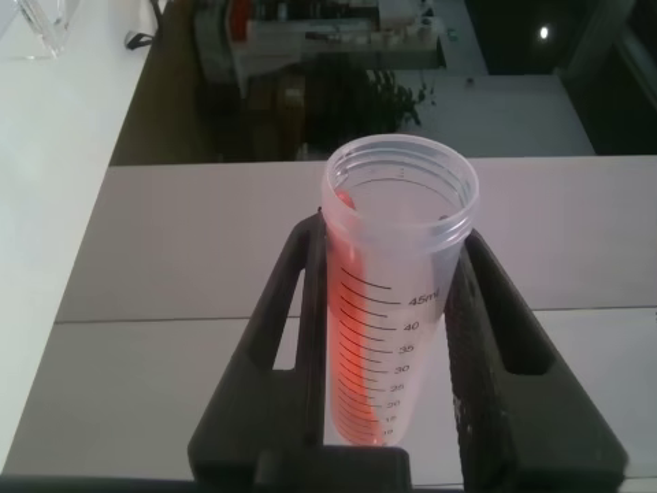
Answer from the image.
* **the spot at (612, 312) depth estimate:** 1158mm.
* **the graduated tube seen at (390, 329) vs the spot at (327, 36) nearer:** The graduated tube seen at (390, 329).
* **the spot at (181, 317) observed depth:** 1125mm.
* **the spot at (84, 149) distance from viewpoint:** 385mm.
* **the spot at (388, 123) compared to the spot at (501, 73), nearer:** The spot at (388, 123).
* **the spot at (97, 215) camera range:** 1127mm.
